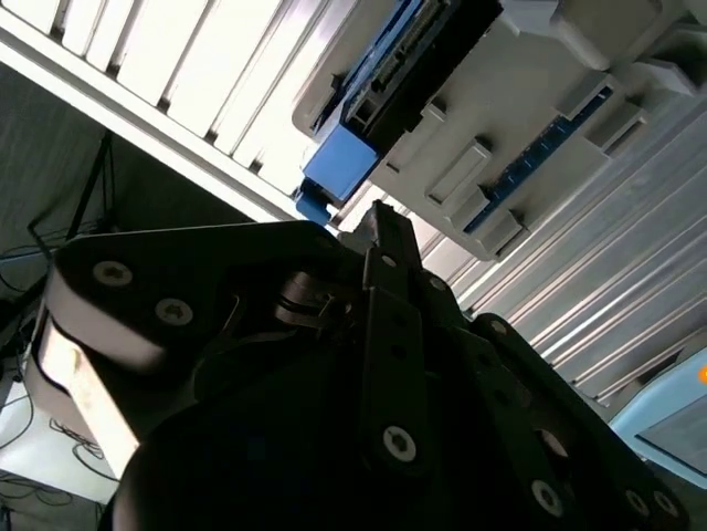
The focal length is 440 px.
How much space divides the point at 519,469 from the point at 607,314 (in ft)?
1.35

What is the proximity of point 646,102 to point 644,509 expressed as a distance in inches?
12.65

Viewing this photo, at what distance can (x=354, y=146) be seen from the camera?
17.6 cm

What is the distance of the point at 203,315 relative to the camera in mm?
77

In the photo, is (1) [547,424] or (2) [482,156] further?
(2) [482,156]

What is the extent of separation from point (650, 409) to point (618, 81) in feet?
1.04

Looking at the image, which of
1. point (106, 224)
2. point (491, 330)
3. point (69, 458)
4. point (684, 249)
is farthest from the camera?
point (69, 458)

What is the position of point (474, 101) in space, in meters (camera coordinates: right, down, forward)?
(0.086, -0.114, 0.308)

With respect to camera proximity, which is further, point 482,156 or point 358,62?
point 482,156

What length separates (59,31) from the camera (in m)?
0.30

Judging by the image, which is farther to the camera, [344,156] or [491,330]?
[344,156]

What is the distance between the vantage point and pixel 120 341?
0.228 feet

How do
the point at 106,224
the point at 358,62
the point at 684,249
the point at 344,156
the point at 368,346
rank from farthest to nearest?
the point at 106,224 → the point at 684,249 → the point at 358,62 → the point at 344,156 → the point at 368,346

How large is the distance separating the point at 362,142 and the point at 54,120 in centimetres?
126.8

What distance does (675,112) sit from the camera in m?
0.32

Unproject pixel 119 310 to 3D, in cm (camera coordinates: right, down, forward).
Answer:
(-3.7, 0.8, 7.0)

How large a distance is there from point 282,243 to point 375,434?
0.183ft

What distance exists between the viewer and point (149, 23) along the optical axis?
292 mm

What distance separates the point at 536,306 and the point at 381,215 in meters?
0.31

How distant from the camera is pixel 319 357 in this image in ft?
0.28

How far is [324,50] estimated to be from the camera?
11.79 inches

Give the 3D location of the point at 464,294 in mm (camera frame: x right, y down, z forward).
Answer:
(104, 30, 406)

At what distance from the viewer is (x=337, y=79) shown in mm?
300
